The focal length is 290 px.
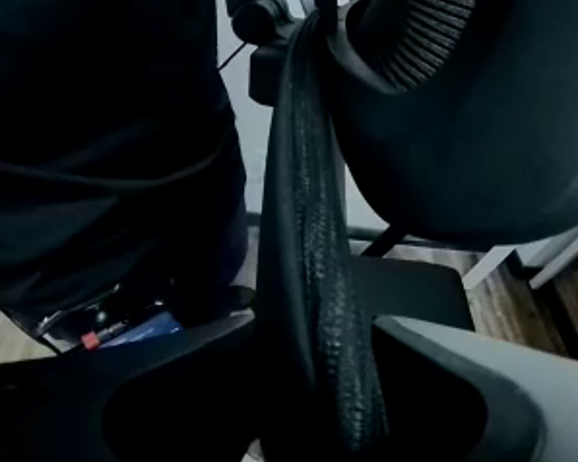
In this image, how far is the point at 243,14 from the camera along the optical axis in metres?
0.301

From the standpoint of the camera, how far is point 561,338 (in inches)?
44.00

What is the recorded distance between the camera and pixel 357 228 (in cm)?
129.3

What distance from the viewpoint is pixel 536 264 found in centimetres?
124.6

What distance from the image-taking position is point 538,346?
109.7 cm

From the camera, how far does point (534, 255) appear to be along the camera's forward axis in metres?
1.208

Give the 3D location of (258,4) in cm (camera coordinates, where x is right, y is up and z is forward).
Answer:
(-4.4, 26.5, 28.8)

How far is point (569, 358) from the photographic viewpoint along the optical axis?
1.056m

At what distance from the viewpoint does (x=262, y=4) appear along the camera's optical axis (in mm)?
289

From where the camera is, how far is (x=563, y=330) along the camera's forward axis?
3.674ft
